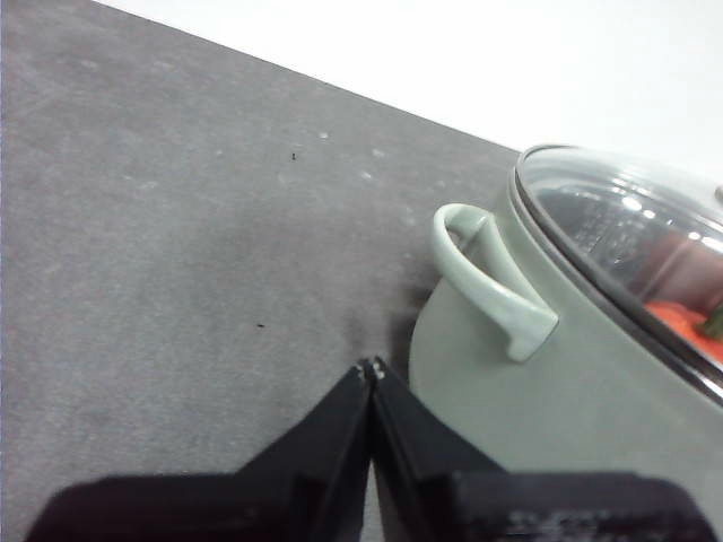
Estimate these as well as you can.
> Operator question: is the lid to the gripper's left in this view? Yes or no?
No.
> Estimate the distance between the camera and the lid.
12.7in.
